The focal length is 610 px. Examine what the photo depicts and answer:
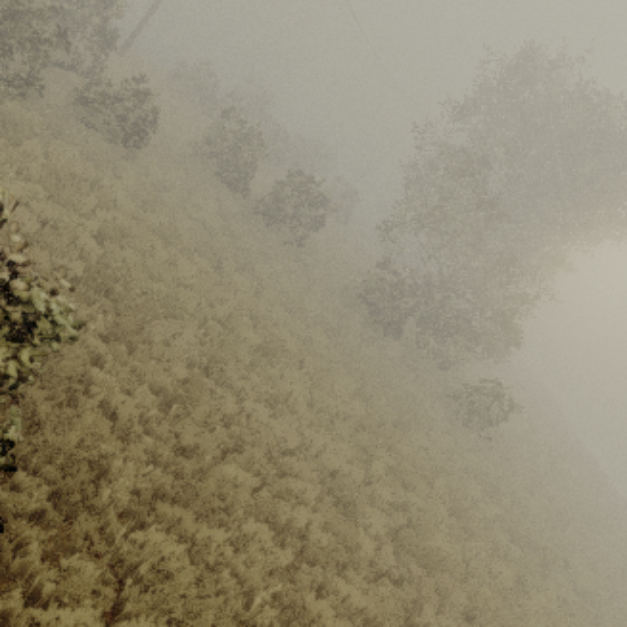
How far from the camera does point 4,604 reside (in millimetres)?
5488

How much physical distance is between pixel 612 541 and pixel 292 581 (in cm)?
2179

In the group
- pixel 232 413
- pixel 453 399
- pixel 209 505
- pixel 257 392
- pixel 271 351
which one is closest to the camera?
pixel 209 505

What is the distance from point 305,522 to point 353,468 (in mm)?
2859

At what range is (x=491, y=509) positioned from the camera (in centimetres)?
1644

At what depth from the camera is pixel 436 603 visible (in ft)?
34.8

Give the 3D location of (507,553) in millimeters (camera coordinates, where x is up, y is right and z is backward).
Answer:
(-6524, 5288, -15882)

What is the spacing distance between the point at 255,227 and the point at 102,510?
18117mm

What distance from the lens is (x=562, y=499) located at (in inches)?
949

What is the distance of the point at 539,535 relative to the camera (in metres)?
17.4

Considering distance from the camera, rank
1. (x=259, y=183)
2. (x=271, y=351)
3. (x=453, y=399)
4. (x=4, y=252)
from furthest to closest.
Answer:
(x=259, y=183) > (x=453, y=399) > (x=271, y=351) > (x=4, y=252)

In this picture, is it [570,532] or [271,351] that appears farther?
[570,532]

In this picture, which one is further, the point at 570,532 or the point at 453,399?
the point at 453,399

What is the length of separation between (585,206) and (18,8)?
20115mm

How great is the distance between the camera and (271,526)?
31.5 ft

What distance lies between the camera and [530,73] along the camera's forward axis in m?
26.5

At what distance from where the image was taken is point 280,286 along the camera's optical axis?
789 inches

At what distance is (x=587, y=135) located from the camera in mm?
24028

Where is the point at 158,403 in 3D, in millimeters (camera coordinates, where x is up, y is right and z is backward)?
(-1447, -2419, -9727)

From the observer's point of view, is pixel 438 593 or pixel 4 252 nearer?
pixel 4 252

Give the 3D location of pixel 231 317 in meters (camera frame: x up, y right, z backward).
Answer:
(-0.13, -1.87, -14.38)

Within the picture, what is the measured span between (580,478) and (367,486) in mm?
22601
